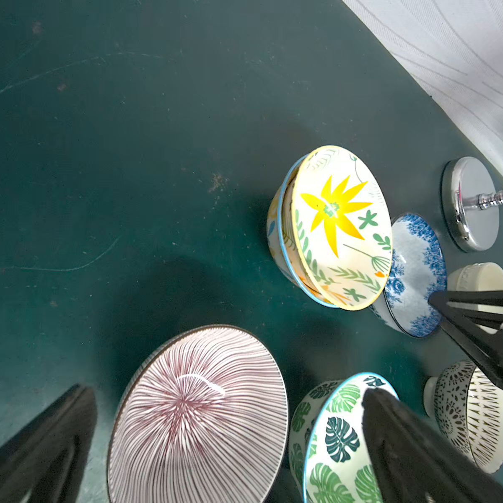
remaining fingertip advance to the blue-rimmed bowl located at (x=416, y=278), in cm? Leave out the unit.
20.1
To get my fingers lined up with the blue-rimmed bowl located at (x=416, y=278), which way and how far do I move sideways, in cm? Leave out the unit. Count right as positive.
+20.9
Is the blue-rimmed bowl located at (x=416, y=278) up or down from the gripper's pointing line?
down
